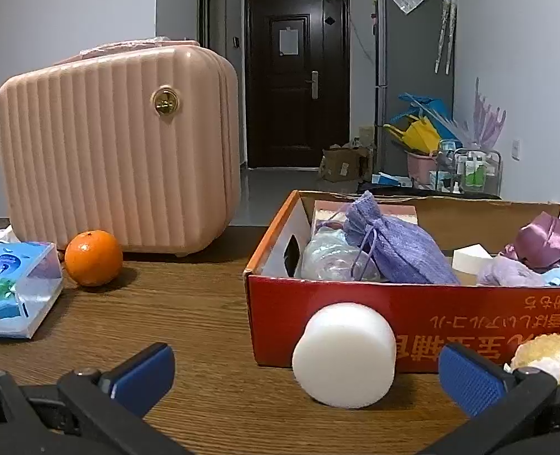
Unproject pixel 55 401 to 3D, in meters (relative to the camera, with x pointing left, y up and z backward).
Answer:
(0.055, -0.041, -0.083)

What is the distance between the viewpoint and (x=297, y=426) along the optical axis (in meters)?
0.226

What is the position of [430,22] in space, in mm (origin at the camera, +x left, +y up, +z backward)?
(-1040, 1467, -2559)

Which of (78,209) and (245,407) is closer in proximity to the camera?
(245,407)

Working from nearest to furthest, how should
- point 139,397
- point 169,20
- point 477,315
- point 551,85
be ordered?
point 139,397, point 477,315, point 551,85, point 169,20

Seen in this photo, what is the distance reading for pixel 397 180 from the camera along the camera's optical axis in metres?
2.763

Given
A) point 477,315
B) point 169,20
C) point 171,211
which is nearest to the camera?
point 477,315

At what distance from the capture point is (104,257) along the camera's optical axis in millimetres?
398

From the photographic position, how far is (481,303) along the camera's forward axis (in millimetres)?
236

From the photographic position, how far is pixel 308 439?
0.214 meters

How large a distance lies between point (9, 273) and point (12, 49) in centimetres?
325.6

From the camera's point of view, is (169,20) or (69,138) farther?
(169,20)

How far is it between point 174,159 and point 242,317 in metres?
0.181

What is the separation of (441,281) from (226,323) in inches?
6.99

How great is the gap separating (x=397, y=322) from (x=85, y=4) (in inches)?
120.47

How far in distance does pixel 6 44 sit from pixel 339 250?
346.8cm

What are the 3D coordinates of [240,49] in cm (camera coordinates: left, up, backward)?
(46.7, 201.0, -440.7)

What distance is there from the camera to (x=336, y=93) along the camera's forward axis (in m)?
4.511

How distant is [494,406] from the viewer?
0.073 meters

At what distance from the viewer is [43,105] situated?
1.370 ft

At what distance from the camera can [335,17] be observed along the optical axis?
166.19 inches

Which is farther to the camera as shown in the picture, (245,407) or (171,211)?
(171,211)

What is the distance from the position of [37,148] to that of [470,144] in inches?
85.79
